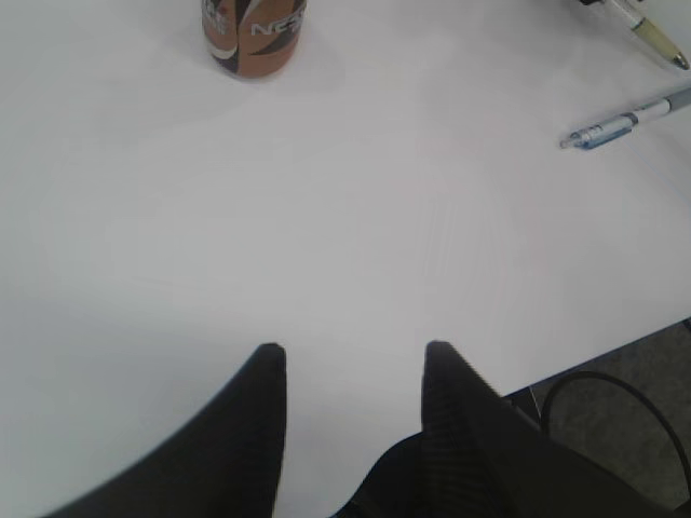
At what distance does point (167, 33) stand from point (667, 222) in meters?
0.369

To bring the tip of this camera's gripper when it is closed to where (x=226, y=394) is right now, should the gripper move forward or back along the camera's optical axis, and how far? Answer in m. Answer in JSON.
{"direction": "back", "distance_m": 0.027}

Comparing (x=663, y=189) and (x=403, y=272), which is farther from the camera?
(x=663, y=189)

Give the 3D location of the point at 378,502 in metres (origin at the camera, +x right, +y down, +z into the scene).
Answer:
(0.019, 0.156, 0.319)

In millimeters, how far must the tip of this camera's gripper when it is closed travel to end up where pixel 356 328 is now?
210

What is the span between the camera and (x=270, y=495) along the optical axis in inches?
4.10

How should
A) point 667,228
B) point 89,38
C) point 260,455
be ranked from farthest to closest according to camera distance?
point 667,228 > point 89,38 > point 260,455

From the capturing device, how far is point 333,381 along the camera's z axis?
1.054 feet

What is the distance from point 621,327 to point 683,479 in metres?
0.997

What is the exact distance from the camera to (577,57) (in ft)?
1.300

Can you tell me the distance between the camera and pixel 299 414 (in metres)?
0.314

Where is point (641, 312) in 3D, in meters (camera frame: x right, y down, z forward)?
(0.207, 0.050, 0.376)

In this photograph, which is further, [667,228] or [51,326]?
[667,228]

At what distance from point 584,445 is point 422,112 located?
3.169 ft

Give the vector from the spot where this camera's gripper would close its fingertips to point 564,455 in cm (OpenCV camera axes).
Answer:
(2.8, -0.1, -4.5)

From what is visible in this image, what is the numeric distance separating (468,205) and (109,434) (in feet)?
0.840

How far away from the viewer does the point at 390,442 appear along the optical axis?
32.4 centimetres

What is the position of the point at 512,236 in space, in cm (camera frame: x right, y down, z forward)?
(11.3, -0.3, 36.2)

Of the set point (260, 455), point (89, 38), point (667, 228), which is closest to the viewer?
point (260, 455)

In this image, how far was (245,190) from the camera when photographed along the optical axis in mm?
327

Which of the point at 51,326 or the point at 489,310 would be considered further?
the point at 489,310

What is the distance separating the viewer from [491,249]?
35.7 cm

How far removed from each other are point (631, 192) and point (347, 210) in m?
0.212

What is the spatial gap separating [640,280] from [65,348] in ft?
1.225

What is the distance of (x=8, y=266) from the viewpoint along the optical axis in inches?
11.49

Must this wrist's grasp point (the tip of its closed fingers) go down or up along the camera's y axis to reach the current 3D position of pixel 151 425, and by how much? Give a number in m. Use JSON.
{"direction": "down", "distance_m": 0.070}

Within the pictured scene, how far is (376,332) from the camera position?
33.2 cm
